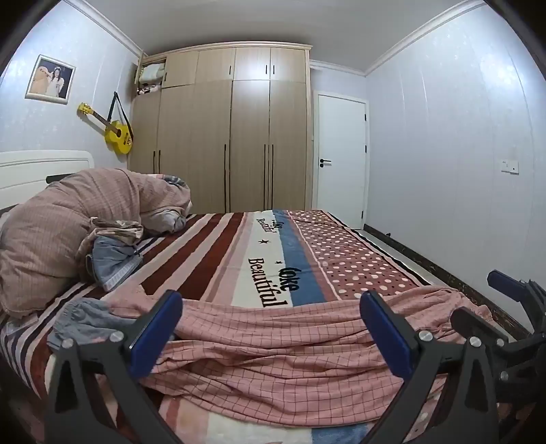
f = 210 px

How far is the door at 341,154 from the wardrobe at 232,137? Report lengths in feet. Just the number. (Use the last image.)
5.1

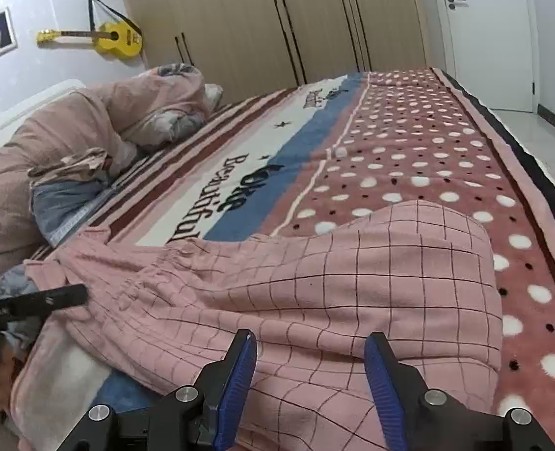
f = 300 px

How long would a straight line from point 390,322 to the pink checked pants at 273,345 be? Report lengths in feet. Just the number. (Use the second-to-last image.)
0.8

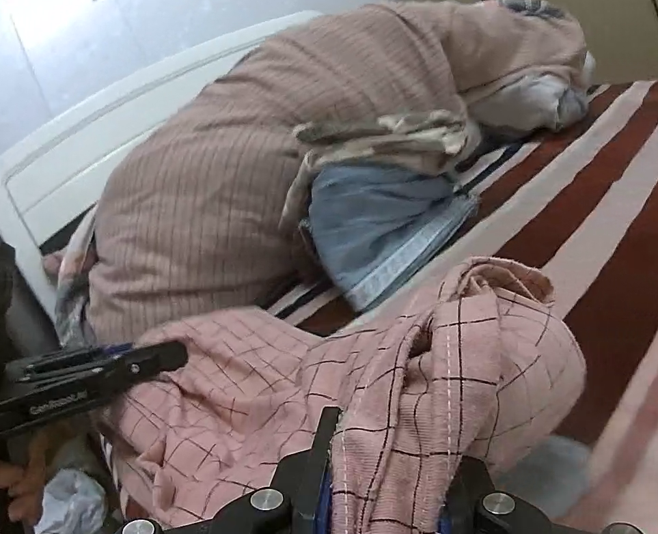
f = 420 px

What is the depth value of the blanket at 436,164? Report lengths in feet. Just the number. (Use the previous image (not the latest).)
1.1

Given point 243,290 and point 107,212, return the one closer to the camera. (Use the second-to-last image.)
point 243,290

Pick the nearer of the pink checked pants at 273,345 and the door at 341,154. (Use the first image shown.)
pink checked pants

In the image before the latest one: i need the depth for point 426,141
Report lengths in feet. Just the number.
1.3

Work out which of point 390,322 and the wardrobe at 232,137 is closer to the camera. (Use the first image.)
point 390,322

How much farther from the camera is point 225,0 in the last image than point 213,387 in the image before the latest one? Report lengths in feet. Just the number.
4.5

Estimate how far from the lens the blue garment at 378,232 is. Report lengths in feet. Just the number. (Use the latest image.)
1.6

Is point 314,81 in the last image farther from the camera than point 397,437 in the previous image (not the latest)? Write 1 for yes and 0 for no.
1

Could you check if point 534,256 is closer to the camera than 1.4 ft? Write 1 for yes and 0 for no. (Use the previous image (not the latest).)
1

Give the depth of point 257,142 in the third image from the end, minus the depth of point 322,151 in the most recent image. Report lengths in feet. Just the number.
5.3

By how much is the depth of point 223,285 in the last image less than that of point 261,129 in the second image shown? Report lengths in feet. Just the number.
0.6

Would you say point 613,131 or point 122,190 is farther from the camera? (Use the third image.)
point 613,131

